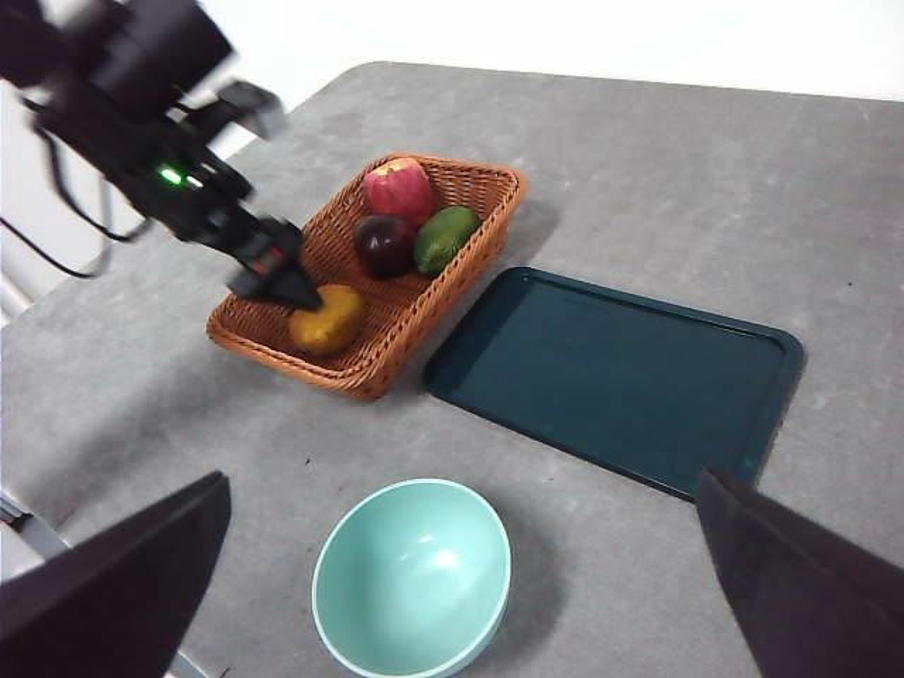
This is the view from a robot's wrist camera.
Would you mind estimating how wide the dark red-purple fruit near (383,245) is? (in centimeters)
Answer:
About 5.4 centimeters.
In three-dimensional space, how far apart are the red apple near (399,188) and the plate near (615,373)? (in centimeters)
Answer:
About 28.6 centimeters.
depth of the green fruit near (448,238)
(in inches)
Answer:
About 23.0 inches.
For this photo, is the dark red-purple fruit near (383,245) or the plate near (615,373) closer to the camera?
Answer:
The plate.
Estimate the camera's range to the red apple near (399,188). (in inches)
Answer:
About 24.9 inches.
